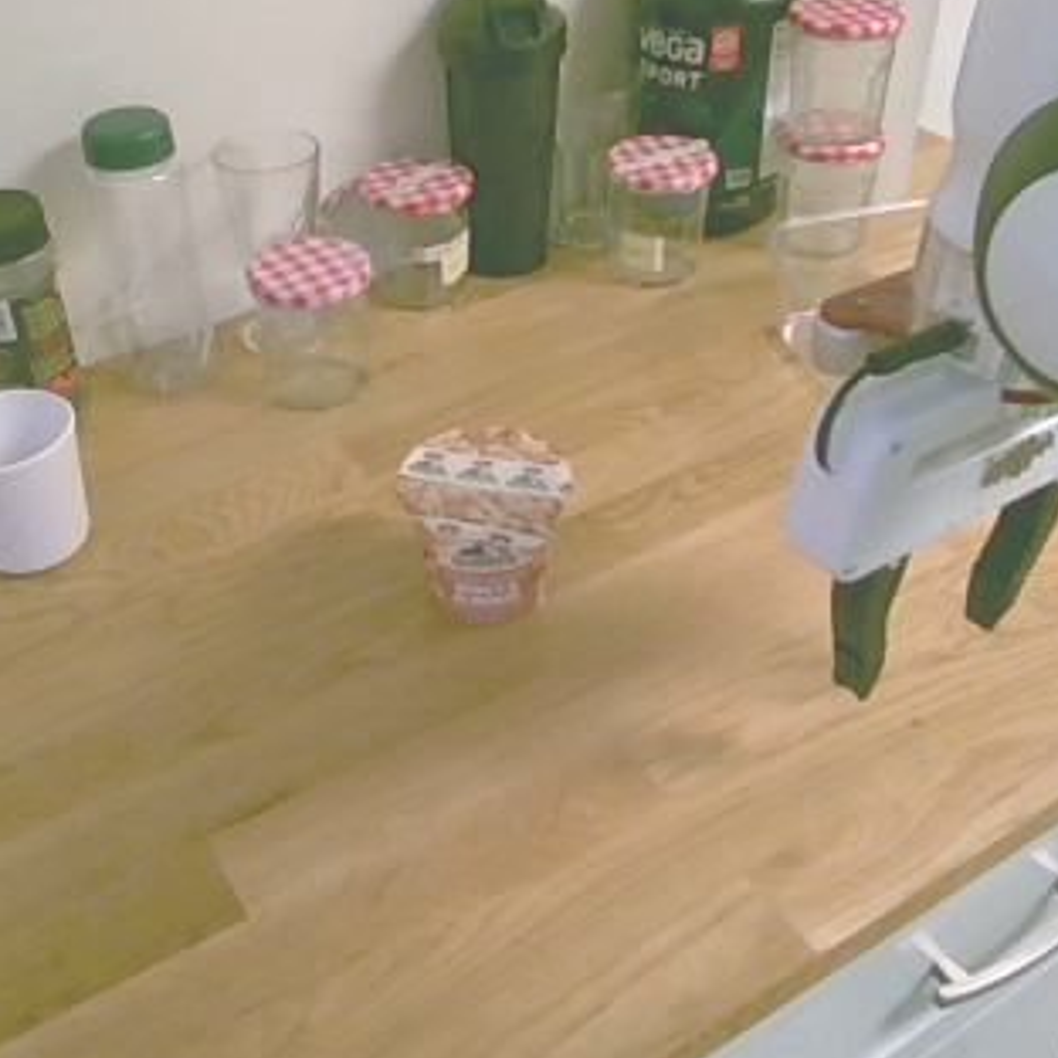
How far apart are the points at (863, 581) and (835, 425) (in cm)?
10.4
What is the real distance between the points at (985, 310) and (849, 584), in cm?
14.2
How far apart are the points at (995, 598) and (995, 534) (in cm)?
3.4
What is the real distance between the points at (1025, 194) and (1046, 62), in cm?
9.7
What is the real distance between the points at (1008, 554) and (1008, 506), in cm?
2.4
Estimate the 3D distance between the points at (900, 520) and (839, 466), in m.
0.042
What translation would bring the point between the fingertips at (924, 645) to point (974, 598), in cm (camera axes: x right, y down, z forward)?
3.1, -2.1, 1.8
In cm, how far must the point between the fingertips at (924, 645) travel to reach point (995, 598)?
4.3
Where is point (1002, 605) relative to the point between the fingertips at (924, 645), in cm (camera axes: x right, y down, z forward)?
3.9, -1.9, 0.4
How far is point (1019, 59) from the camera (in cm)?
45.0
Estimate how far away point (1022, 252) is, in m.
0.377
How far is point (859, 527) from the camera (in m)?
0.514
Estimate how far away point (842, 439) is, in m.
0.504
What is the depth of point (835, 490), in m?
0.512
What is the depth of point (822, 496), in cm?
51.8
